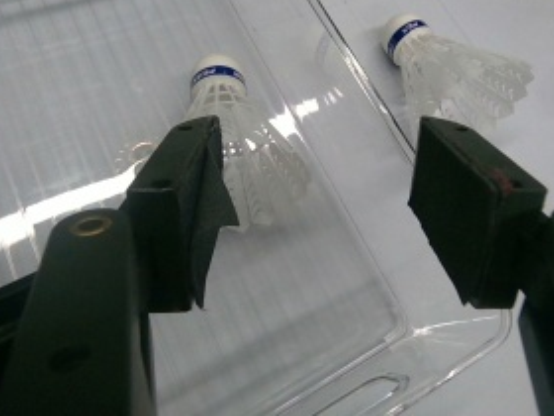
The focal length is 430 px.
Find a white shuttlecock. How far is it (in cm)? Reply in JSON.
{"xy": [266, 171], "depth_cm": 19.3}
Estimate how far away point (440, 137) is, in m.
0.099
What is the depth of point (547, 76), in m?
0.268
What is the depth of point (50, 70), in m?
0.212
